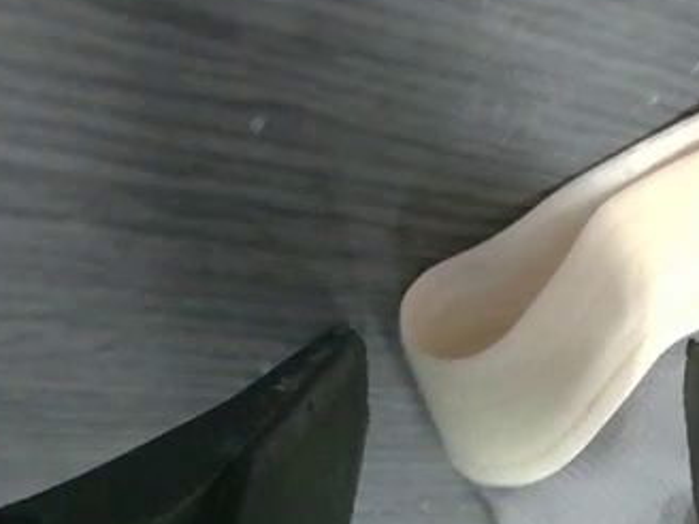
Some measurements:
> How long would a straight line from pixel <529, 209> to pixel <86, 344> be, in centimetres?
7cm
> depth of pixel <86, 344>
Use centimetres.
14cm
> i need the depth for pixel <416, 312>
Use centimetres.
15cm
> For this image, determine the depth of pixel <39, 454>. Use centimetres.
15cm
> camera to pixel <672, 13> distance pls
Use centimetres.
14cm
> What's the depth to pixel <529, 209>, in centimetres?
15cm
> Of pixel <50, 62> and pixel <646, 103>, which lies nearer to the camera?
pixel <50, 62>
